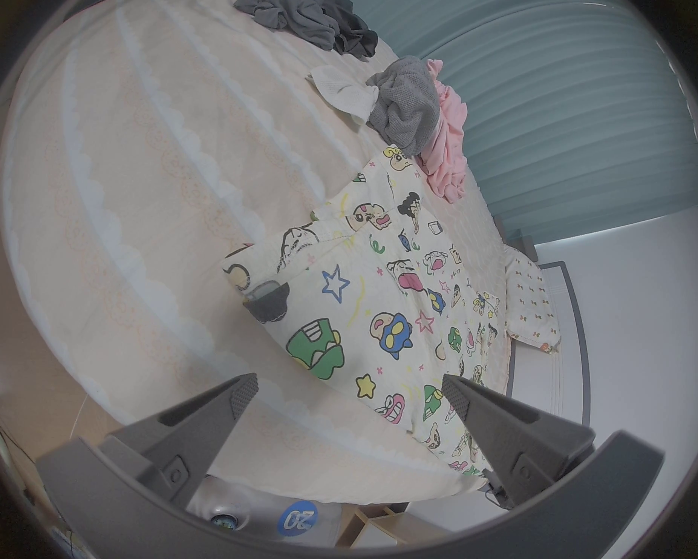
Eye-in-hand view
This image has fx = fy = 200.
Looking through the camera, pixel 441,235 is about 308 millimeters away.
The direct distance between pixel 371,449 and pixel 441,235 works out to 316 millimeters.
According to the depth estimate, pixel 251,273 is 118 millimeters from the camera.
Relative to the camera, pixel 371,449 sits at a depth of 157 millimeters.
